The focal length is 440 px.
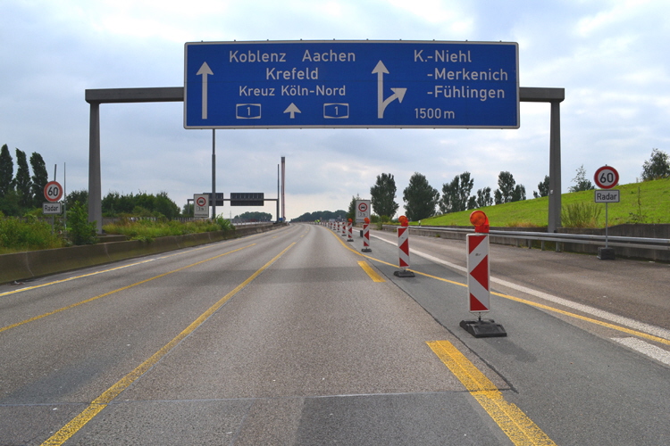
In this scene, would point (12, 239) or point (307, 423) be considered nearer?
point (307, 423)

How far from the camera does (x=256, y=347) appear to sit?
4.99 m

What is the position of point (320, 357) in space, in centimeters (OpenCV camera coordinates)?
(-15, 138, 458)

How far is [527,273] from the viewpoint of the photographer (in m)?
11.0

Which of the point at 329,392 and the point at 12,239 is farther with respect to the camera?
the point at 12,239

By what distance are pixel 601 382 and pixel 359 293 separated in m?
5.25

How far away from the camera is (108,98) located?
608 inches

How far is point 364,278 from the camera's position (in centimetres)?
1081

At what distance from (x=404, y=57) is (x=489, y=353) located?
39.7 feet

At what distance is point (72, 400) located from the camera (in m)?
3.53

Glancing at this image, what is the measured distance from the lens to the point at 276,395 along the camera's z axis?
11.7ft

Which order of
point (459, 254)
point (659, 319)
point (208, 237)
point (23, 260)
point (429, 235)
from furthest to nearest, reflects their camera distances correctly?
point (429, 235)
point (208, 237)
point (459, 254)
point (23, 260)
point (659, 319)

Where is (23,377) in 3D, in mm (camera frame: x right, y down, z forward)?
(-2870, 1429, 4102)

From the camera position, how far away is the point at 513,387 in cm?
365

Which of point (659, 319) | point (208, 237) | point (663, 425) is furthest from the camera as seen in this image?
point (208, 237)

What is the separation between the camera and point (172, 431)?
3.00 meters

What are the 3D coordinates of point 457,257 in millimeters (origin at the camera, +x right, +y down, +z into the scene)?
(4487, 1256, 16250)

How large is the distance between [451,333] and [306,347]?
5.96ft

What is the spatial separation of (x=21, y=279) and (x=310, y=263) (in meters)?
7.98

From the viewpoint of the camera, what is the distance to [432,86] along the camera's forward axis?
14539 mm

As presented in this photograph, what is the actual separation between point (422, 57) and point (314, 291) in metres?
9.40

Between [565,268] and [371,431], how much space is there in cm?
1036

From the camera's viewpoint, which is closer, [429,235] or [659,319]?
[659,319]
